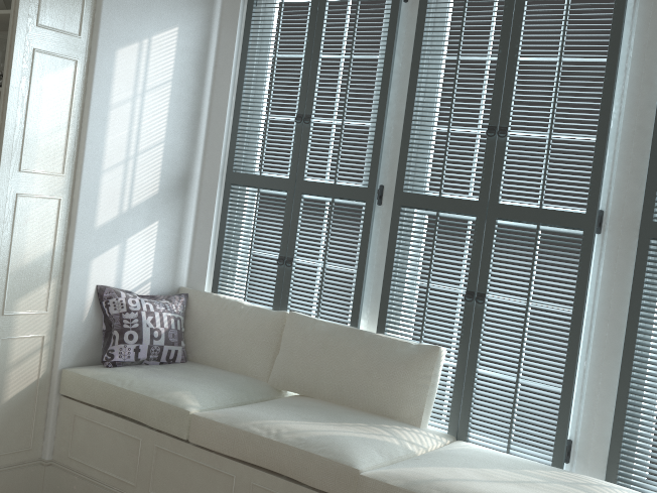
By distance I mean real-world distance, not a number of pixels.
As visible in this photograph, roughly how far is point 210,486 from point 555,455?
1319 mm

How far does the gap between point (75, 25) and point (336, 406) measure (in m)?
1.97

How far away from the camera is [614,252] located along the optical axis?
3.44 m

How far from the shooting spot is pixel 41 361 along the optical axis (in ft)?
12.7

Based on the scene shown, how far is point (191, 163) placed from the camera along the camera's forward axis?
14.6 ft

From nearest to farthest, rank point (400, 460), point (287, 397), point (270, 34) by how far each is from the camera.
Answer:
1. point (400, 460)
2. point (287, 397)
3. point (270, 34)

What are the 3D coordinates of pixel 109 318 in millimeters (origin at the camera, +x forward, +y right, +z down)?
(4052, -1005, 329)

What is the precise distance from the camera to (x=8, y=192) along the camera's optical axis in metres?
3.60

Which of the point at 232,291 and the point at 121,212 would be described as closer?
the point at 121,212

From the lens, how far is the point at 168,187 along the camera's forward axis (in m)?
4.33

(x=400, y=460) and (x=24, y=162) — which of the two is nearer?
(x=400, y=460)

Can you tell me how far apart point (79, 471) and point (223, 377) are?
2.43 feet

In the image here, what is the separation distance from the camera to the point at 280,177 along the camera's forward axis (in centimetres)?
422

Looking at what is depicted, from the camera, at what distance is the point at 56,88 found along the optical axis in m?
3.73

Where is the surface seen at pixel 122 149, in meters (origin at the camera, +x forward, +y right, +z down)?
(4.04, -0.95, -0.44)

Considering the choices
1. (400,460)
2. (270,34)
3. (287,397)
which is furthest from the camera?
(270,34)

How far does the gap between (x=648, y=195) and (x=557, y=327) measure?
59 centimetres

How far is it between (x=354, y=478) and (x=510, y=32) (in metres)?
1.84

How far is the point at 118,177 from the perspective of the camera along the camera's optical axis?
4.05m

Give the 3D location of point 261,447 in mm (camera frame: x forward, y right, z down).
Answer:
(3310, -248, 737)

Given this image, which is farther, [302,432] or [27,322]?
[27,322]

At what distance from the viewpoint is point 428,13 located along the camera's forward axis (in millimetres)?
3815

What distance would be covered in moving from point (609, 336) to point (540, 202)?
22.1 inches
